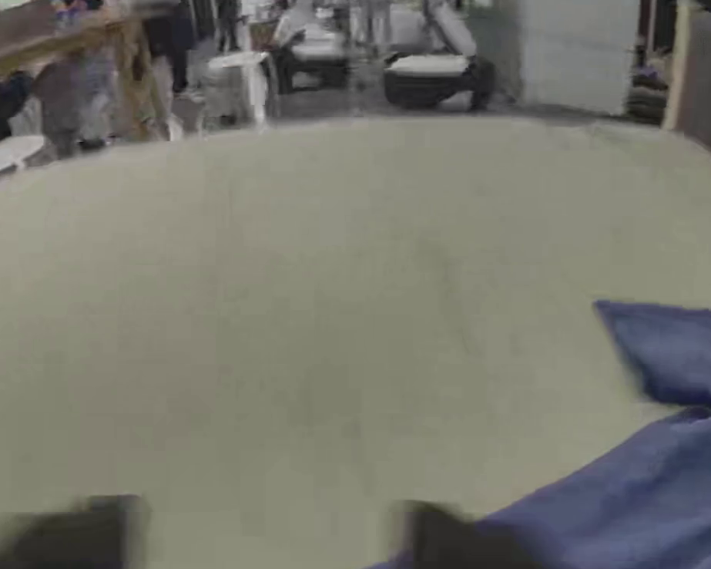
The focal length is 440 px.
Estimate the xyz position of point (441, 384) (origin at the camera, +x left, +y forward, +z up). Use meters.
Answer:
(-0.058, 0.281, -0.064)

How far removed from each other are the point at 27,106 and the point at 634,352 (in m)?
2.686

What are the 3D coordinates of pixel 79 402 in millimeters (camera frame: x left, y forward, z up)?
(184, 248, -80)

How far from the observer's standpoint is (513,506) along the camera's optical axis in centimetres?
21.0

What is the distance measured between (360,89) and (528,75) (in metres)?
1.275

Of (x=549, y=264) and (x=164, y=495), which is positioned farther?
(x=549, y=264)

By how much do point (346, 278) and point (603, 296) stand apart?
9.29 inches

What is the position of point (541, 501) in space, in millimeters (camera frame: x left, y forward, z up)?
(-106, 208, -113)

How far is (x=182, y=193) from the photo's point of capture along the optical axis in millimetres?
523

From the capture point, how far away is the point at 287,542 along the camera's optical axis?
0.189 metres

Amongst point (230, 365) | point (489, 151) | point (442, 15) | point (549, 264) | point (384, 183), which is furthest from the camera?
point (442, 15)

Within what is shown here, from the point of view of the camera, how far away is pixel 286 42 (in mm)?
3109

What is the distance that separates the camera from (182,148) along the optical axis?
67.9 centimetres

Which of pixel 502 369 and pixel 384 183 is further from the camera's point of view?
pixel 384 183

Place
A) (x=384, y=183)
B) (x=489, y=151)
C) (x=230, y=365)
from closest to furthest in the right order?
(x=230, y=365) → (x=384, y=183) → (x=489, y=151)

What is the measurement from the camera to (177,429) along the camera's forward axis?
0.782 ft

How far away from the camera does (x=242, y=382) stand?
10.75 inches

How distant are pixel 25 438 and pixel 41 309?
6.01 inches

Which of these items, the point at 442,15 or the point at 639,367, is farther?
the point at 442,15

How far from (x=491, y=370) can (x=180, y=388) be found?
0.690 feet

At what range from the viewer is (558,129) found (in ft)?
2.672

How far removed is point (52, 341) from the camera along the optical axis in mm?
294

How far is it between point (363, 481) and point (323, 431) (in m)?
0.040
